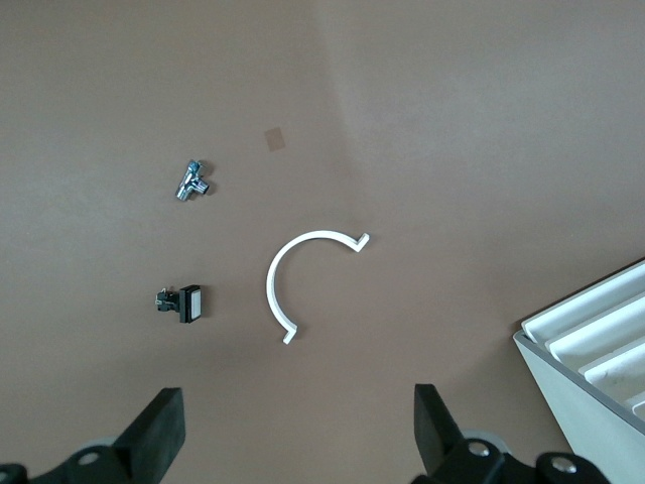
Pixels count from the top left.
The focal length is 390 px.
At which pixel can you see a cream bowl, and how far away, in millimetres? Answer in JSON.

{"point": null, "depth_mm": null}

